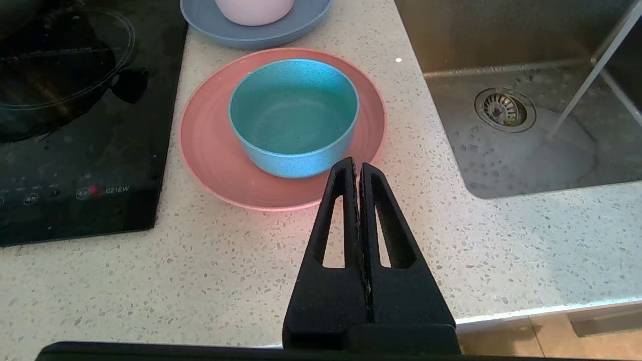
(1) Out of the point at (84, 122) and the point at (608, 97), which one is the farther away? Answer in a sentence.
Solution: Between the point at (84, 122) and the point at (608, 97), the one lying at greater depth is the point at (608, 97).
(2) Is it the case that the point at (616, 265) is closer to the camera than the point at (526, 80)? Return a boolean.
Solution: True
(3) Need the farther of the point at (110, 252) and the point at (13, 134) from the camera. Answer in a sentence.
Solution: Between the point at (110, 252) and the point at (13, 134), the object deeper in the scene is the point at (13, 134).
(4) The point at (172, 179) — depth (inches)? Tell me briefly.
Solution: The depth of the point at (172, 179) is 12.8 inches.
